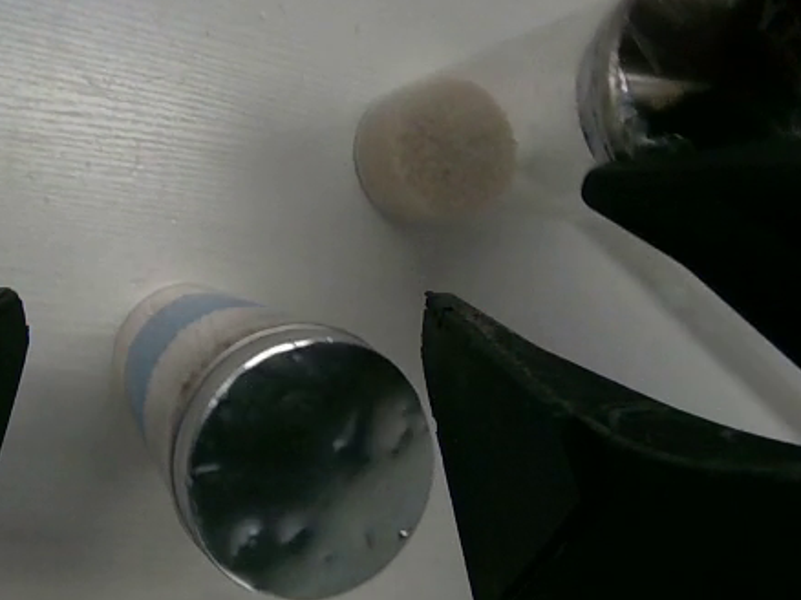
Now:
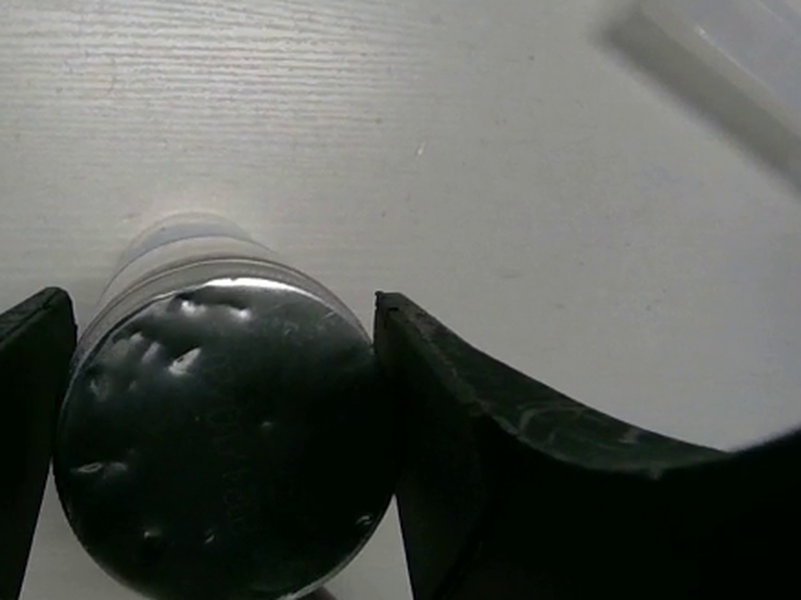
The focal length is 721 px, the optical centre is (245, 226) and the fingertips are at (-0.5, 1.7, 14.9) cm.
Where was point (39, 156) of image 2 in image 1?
[63, 220]
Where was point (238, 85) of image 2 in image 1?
[241, 177]
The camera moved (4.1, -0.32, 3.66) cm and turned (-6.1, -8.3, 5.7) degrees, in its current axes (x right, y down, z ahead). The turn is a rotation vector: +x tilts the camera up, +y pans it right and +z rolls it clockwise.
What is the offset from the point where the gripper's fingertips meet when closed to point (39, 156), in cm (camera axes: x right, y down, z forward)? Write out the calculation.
Match in image 1: (63, 220)
Lens distortion: small
With the camera's turn undone = (63, 220) rotated by (6.1, 8.3, -5.7) degrees = (167, 157)
Parallax in x = 167 − 39 = 128 px
Pixels from centre = 167 − 245 = -78 px
Depth = (focal length × move right − pixels from centre × move ahead) ÷ parallax = (721 × 4.1 − (-78) × 3.66) ÷ 128 = (2956.1 − (-285.48)) ÷ 128 = 3241.58 ÷ 128 = 25.3 cm
Right of the camera = (x − centre x) × depth ÷ focal length = (39 − 245) × 25.3 ÷ 721 = -7.2 cm
Down from the camera = (y − centre y) × depth ÷ focal length = (156 − 226) × 25.3 ÷ 721 = -2.5 cm
From the fingertips = (right, down, depth) − fingertips = (-7.2, -2.5, 25.3) − (-0.5, 1.7, 14.9) = (-6.7, -4.2, 10.4) cm
Between the fingers? no
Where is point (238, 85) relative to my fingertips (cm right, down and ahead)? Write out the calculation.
Match in image 1: (241, 177)
Lens distortion: small
With the camera's turn undone = (241, 177) rotated by (6.1, 8.3, -5.7) degrees = (338, 94)
Parallax in x = 338 − 238 = 100 px
Pixels from centre = 338 − 245 = 93 px
Depth = (focal length × move right − pixels from centre × move ahead) ÷ parallax = (721 × 4.1 − 93 × 3.66) ÷ 100 = (2956.1 − 340.38) ÷ 100 = 2615.72 ÷ 100 = 26.2 cm
Right of the camera = (x − centre x) × depth ÷ focal length = (238 − 245) × 26.2 ÷ 721 = -0.3 cm
Down from the camera = (y − centre y) × depth ÷ focal length = (85 − 226) × 26.2 ÷ 721 = -5.1 cm
From the fingertips = (right, down, depth) − fingertips = (-0.3, -5.1, 26.2) − (-0.5, 1.7, 14.9) = (0.2, -6.8, 11.3) cm
Between the fingers? no
